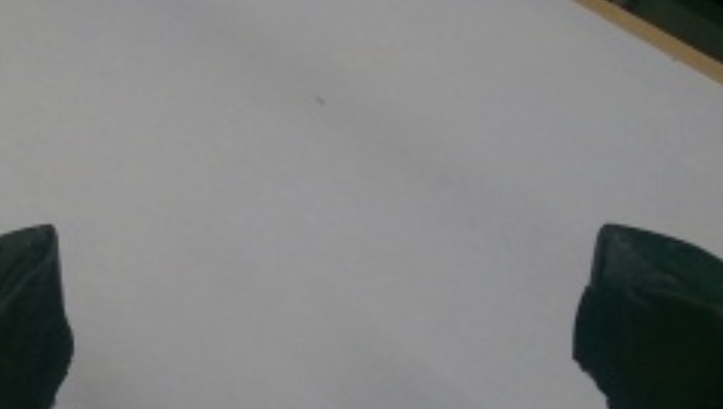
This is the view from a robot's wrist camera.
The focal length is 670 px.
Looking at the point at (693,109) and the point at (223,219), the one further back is the point at (693,109).
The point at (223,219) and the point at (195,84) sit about 6.3cm from each other.
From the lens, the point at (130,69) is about 21.7cm away.
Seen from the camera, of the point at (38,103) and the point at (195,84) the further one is the point at (195,84).
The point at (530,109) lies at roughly 29.5cm from the camera.
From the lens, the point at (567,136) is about 28.8cm away.
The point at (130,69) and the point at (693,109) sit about 27.2cm from each other.
